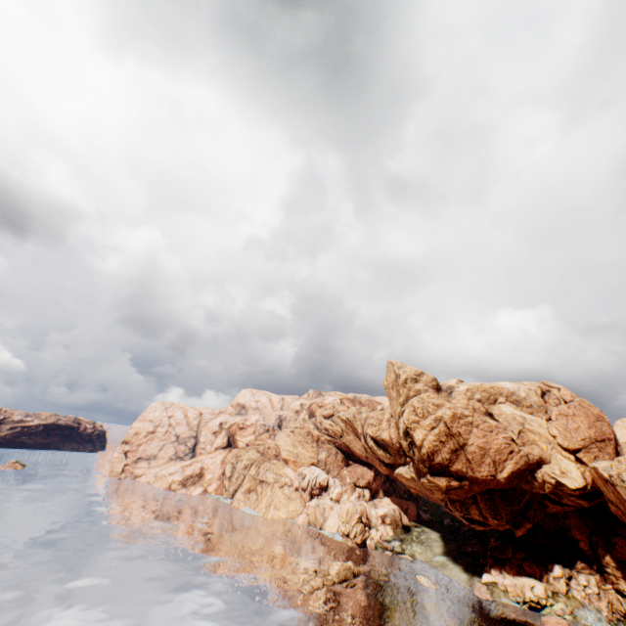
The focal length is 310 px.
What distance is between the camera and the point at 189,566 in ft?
175

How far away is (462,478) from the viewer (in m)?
59.2

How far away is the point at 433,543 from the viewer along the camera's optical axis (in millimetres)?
77812

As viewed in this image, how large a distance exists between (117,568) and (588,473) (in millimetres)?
82882

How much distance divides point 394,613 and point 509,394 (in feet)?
161

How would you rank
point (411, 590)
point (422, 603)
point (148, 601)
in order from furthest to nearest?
point (411, 590) > point (422, 603) > point (148, 601)

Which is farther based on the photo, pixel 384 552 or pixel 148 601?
pixel 384 552

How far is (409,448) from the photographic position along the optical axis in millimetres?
66125

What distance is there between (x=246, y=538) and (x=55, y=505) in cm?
4583

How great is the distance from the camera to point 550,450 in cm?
6106

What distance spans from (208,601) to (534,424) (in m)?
66.8

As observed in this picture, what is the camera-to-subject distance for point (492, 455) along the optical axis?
188ft

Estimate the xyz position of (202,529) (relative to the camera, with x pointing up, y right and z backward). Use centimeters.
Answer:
(-4958, -2518, -7162)

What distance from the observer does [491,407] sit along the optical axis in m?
68.3

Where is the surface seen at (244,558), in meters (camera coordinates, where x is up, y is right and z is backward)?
(-46.86, -13.14, -59.62)

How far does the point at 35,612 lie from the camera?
36.9 m

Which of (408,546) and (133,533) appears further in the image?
(408,546)

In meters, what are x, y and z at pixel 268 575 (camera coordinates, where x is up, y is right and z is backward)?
(-45.68, -7.74, -54.44)

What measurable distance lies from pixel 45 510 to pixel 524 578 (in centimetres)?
10112

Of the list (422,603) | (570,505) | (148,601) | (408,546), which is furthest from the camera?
(408,546)

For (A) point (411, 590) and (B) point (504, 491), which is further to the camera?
(B) point (504, 491)

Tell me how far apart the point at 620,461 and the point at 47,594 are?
84235 millimetres

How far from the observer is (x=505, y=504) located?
61844 mm
